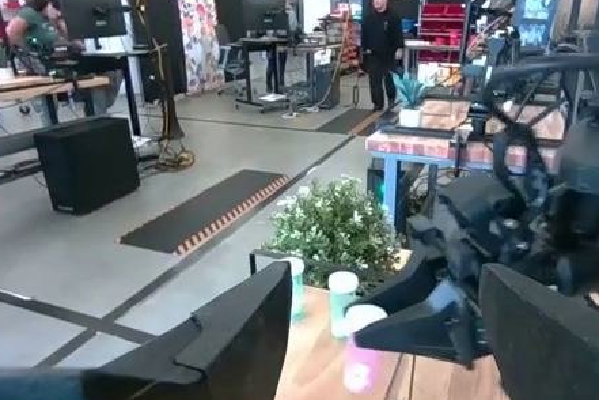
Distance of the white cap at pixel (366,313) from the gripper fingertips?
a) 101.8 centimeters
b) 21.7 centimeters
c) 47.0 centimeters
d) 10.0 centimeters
b) 21.7 centimeters

